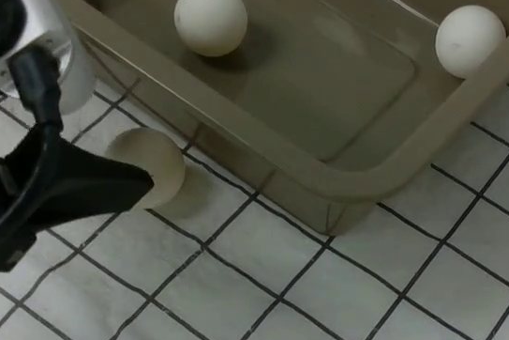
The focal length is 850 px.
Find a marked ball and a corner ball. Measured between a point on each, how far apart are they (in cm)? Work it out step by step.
Marked ball: at (211, 19), depth ~ 46.3 cm
Corner ball: at (469, 39), depth ~ 47.5 cm
Offset in the image plane ~ 14.2 cm
Depth offset = 47.5 - 46.3 = 1.2 cm
Straight-line distance = sqrt(offset in the image plane**2 + depth offset**2) = sqrt(14.2**2 + 1.2**2) = 14.3 cm
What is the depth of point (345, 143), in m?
0.473
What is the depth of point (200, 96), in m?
0.363
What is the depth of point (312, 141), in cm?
47.1
